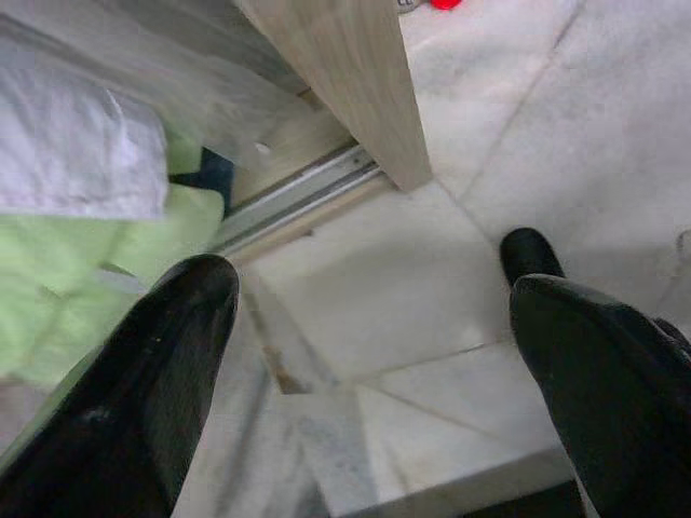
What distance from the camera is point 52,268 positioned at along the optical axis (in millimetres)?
325

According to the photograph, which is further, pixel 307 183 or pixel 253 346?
pixel 253 346

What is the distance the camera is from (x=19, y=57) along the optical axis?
0.847ft

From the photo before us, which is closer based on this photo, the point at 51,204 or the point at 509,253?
the point at 51,204

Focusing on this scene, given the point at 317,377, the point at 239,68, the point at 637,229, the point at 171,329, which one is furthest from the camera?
the point at 317,377

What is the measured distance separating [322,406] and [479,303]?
294 mm

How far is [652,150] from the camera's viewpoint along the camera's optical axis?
1.854ft

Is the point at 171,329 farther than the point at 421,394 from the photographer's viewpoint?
No

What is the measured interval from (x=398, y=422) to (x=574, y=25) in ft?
1.988

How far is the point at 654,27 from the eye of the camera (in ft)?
1.817

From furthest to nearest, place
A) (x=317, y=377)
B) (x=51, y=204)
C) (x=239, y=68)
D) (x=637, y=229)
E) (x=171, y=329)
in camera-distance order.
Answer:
(x=317, y=377)
(x=637, y=229)
(x=239, y=68)
(x=51, y=204)
(x=171, y=329)

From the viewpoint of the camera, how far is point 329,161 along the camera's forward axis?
1.892 feet

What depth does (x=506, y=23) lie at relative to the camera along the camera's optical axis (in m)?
0.593

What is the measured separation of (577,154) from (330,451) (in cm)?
57.0

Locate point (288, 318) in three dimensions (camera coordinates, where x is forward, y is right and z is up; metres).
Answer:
(0.720, -0.098, -0.098)

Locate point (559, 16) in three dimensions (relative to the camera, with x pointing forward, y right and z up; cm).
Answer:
(57.9, 27.8, 32.0)

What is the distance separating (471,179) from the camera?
0.623m

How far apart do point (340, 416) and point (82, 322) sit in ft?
1.307

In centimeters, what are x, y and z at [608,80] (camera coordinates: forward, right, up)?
(57.1, 33.8, 23.3)

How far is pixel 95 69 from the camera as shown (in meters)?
0.289

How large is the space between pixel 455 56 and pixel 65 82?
0.496 m

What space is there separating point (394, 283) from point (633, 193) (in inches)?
13.37

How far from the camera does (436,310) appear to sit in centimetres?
65.1
